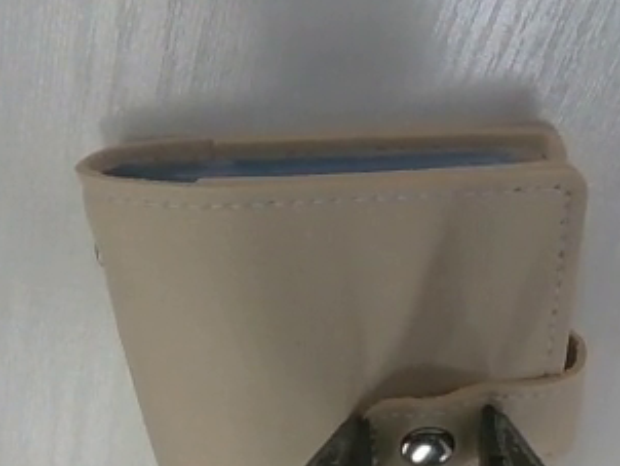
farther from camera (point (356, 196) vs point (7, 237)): Point (7, 237)
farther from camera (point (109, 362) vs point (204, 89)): Point (109, 362)
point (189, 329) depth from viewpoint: 135 millimeters
